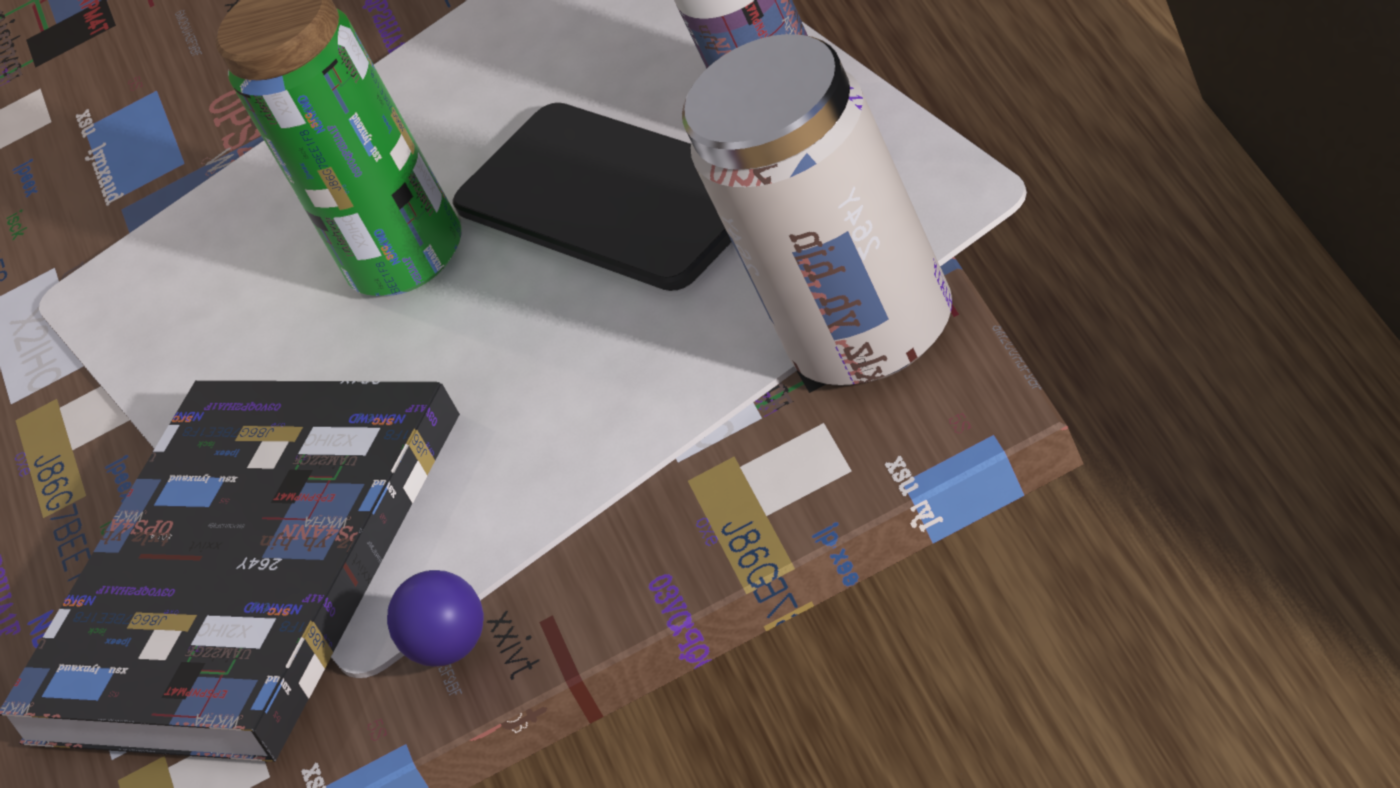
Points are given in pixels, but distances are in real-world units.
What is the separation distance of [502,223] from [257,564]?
225mm

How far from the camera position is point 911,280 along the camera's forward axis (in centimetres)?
157.6

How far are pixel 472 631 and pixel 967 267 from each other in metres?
1.263

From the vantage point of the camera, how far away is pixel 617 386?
166.2 cm

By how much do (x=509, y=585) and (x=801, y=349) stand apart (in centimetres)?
15.8

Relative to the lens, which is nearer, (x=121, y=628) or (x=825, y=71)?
(x=825, y=71)

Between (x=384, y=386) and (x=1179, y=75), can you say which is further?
(x=1179, y=75)

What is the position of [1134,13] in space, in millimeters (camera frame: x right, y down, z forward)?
(333, -292, 2911)

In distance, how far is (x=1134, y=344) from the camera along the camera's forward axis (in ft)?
8.681

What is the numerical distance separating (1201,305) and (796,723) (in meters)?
0.425

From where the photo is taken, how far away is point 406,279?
69.07 inches

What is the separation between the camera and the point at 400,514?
164.8cm

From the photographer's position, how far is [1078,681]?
2439 millimetres

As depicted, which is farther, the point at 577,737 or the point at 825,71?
the point at 577,737

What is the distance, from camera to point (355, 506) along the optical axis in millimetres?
1635

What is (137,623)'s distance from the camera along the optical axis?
1.633m

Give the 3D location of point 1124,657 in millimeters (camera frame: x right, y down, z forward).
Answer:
(273, 169, 2439)

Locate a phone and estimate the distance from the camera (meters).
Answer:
[600,196], 1.750 meters
